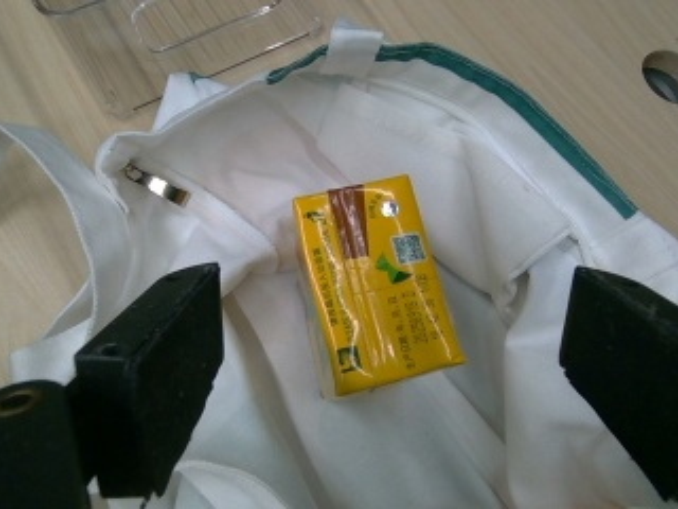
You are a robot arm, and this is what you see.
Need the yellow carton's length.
2.4 inches

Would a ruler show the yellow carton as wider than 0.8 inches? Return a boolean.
true

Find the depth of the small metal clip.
9.1 inches

